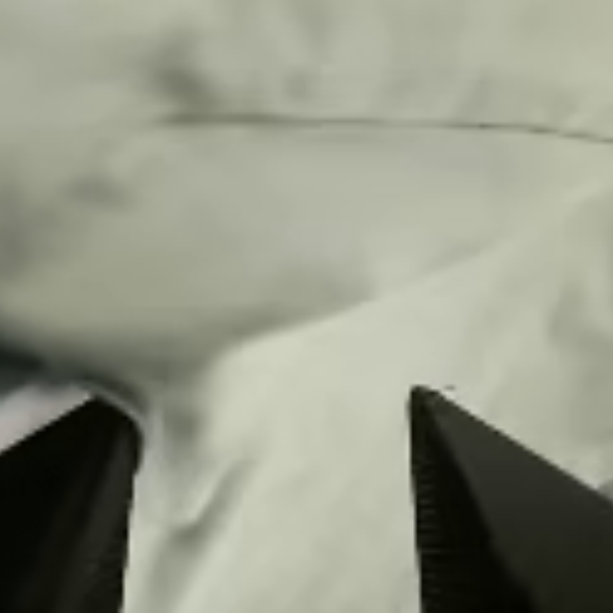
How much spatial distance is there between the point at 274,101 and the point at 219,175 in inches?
0.48

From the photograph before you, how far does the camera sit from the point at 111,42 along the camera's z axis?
13.1 centimetres

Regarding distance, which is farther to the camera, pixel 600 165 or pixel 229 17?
pixel 600 165

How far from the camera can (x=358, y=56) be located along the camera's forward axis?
0.15 meters

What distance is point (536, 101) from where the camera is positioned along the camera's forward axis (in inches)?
7.35

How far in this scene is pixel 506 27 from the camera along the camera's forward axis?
0.550 feet

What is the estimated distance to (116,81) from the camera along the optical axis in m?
0.14

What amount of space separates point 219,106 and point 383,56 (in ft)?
0.08

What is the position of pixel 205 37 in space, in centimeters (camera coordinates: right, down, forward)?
(-1.2, -3.2, 13.8)

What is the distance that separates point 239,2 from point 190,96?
1.3cm

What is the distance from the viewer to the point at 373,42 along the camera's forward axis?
15.5cm

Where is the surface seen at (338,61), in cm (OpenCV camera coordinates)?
(0.4, -3.2, 15.4)

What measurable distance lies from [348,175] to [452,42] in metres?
0.02

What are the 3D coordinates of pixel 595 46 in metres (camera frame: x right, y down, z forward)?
(0.045, -0.041, 0.184)

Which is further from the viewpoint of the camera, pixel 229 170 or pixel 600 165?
pixel 600 165

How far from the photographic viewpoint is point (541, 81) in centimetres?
18.1

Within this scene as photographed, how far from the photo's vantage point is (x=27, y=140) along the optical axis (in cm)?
13.4

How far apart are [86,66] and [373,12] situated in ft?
0.13

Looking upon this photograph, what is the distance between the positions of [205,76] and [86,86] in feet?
0.05

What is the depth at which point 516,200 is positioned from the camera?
205 mm

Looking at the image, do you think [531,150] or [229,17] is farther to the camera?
[531,150]
